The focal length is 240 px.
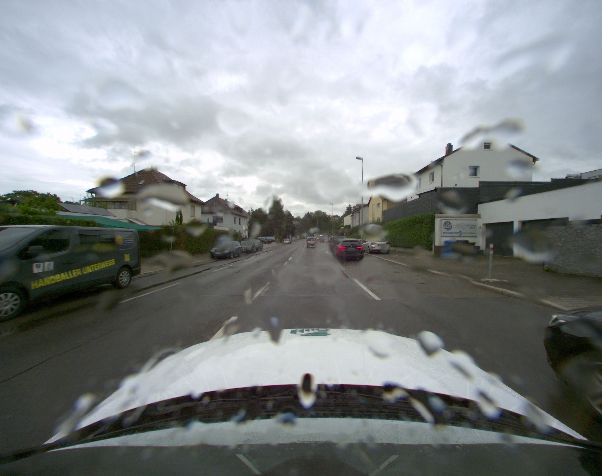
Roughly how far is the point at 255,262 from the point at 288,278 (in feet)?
24.2

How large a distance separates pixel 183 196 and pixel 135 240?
2431 cm

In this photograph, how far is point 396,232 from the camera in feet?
76.8

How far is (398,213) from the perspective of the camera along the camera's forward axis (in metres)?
25.0

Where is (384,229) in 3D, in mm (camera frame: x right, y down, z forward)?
(9503, -912, 26950)

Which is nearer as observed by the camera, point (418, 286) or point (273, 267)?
point (418, 286)

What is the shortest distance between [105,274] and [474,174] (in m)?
29.6

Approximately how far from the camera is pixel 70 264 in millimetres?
6153

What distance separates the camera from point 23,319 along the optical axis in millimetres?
5098

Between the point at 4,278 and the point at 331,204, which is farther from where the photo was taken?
the point at 331,204

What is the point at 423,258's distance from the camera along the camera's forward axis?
1537 centimetres

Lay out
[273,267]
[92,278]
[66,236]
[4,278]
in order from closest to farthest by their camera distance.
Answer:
1. [4,278]
2. [66,236]
3. [92,278]
4. [273,267]

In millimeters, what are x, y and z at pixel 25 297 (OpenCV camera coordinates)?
(-5797, 1231, 5234)

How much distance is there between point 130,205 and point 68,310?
25457 millimetres

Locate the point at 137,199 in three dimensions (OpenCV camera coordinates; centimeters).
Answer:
(-1816, -422, 2733)

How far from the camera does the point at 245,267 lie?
43.9 feet

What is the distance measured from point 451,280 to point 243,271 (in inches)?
345

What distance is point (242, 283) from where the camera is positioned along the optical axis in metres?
8.50

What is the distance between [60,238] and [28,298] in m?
1.45

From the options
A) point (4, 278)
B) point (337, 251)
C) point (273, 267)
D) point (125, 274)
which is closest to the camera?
point (4, 278)

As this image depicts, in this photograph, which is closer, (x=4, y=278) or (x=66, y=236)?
(x=4, y=278)

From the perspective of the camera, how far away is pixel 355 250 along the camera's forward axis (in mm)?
15609

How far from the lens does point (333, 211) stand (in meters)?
61.5
